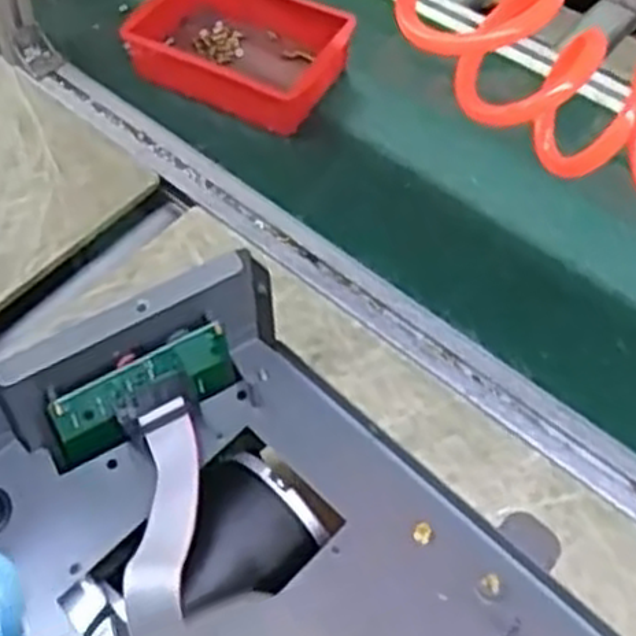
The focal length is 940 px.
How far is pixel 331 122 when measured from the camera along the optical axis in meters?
0.881

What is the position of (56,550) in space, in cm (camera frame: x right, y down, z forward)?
(-13.6, 11.7, 50.6)

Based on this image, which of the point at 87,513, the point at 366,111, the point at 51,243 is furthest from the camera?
the point at 366,111

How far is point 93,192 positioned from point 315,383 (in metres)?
0.369

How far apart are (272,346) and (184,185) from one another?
0.331 m

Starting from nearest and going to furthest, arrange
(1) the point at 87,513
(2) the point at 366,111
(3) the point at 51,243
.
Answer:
(1) the point at 87,513, (3) the point at 51,243, (2) the point at 366,111

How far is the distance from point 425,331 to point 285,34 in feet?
1.214

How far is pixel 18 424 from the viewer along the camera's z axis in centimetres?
51.9

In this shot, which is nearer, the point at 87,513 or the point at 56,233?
the point at 87,513

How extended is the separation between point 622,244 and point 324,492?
0.421 m

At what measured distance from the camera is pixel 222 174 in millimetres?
847

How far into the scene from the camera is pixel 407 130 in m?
0.874

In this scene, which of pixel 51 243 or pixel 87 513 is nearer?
pixel 87 513

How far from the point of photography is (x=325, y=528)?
1.682 ft

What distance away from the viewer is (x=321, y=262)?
79.9 cm

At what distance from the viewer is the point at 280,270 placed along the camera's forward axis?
2.584 feet

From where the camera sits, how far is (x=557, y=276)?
0.772 m

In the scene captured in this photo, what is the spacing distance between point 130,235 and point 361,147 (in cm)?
22.2

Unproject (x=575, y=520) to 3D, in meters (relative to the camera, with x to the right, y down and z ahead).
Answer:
(0.170, 0.131, 0.685)

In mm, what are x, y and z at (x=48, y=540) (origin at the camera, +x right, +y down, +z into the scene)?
(-141, 114, 510)

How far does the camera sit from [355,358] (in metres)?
0.756

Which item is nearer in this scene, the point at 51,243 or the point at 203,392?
the point at 203,392

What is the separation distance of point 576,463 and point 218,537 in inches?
11.90
